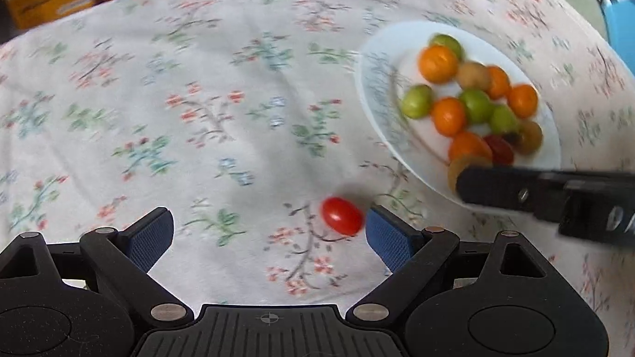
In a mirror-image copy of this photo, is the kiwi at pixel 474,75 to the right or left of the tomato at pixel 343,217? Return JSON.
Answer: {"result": "left"}
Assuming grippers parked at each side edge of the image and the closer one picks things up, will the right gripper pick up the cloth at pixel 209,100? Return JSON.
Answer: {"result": "no"}
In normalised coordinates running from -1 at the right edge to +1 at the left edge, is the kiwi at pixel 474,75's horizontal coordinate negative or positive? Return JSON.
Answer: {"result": "negative"}
